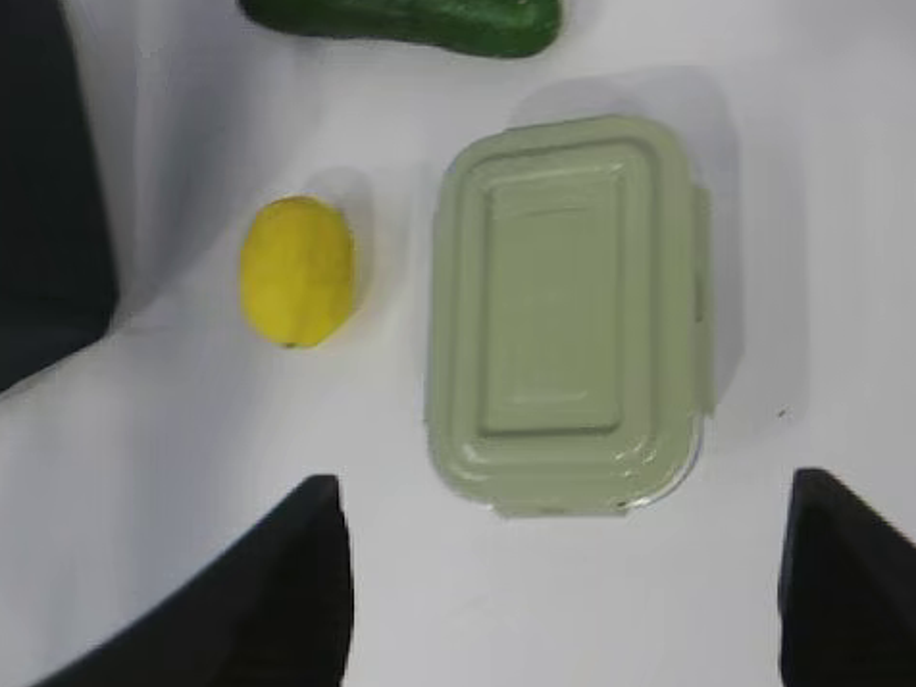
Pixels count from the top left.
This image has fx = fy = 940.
- Figure out the distance from the fingertips to the lunch box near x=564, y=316. Tell me briefly.
- I'd put it at 217 millimetres.
